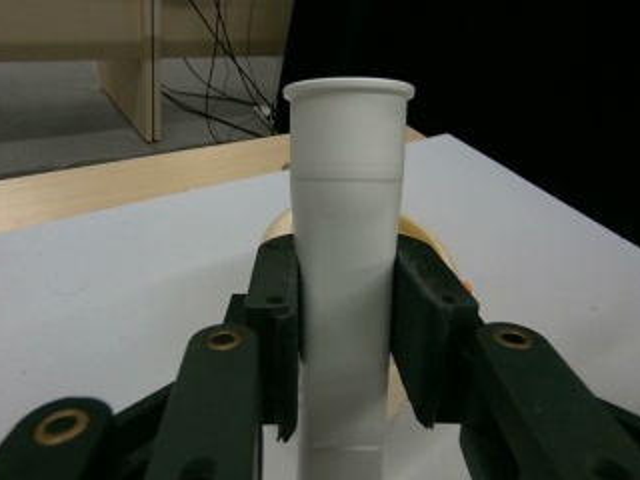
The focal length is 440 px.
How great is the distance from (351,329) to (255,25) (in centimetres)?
190.7

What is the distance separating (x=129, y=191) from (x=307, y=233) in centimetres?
36.9

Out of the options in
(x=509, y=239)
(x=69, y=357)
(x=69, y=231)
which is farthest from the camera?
(x=509, y=239)

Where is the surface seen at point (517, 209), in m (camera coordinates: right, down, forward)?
(0.224, -0.035, 0.499)

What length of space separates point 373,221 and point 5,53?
1.67 metres

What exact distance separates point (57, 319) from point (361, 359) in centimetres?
24.1

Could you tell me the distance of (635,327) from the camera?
379mm

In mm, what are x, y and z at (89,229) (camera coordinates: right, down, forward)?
(-174, -8, 321)

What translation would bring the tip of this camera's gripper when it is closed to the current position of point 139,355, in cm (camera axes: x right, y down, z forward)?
(-11.2, 6.0, 13.8)

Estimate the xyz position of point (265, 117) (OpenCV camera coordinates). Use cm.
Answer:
(-27.6, -61.6, 216.6)

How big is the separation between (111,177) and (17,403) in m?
0.25

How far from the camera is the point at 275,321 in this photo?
0.07m

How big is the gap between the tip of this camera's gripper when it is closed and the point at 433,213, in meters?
0.36

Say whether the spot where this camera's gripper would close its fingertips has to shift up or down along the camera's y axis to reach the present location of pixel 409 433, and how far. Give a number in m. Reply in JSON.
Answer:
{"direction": "down", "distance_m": 0.105}

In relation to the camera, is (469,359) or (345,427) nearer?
(469,359)

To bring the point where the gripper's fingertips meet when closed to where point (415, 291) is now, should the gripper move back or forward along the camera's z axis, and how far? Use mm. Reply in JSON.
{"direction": "back", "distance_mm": 37}

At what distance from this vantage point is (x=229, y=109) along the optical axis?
2.18 m

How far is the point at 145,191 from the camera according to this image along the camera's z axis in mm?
406

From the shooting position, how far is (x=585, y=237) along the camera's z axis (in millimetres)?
484

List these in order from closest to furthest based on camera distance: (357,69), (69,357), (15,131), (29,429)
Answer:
(29,429) < (69,357) < (357,69) < (15,131)

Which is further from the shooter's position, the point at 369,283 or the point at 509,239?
the point at 509,239

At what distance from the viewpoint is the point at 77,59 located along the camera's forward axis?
4.706 ft

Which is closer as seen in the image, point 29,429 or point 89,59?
point 29,429

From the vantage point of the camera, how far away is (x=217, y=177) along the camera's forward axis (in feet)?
1.48

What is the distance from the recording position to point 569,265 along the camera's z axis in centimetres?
43.2

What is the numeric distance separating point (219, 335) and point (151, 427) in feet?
0.06

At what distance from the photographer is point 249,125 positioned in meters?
2.08
